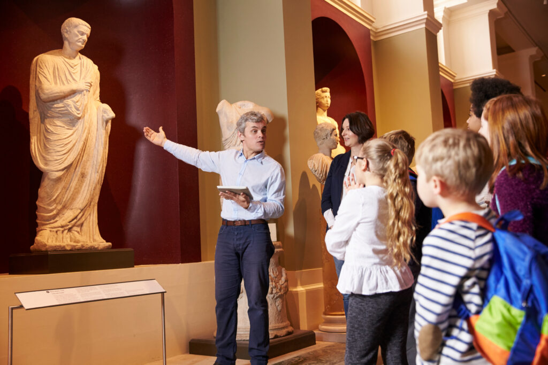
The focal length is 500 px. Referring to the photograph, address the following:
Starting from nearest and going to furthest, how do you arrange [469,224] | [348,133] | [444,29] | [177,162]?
[469,224]
[348,133]
[177,162]
[444,29]

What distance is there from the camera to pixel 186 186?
4848mm

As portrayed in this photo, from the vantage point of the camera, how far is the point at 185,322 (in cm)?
440

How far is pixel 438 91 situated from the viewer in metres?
8.44

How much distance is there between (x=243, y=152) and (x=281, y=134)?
1.42 metres

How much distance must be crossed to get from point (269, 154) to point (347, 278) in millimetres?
3062

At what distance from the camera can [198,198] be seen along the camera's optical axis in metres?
4.99

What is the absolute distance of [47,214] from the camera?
3910 millimetres

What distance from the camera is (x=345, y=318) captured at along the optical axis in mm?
4680

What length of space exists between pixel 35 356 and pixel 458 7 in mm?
10856

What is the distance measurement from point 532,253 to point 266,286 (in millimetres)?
2309

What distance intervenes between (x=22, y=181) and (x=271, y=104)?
7.95ft

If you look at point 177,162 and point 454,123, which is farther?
point 454,123

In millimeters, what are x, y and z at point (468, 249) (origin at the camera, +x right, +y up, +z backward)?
(514, -178, -1331)

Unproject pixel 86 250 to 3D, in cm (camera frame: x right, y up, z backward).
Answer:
(-144, -53, -387)

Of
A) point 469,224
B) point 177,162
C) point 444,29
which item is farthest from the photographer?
point 444,29

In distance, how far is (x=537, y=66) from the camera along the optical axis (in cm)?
1420

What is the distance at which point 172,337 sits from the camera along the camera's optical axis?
4.26 metres

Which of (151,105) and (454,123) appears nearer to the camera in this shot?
(151,105)

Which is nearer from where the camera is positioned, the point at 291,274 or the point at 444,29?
the point at 291,274

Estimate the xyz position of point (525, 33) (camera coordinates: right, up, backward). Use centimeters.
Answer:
(610, 362, -1223)

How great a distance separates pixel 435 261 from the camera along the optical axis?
4.46ft

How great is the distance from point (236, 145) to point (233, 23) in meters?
1.63
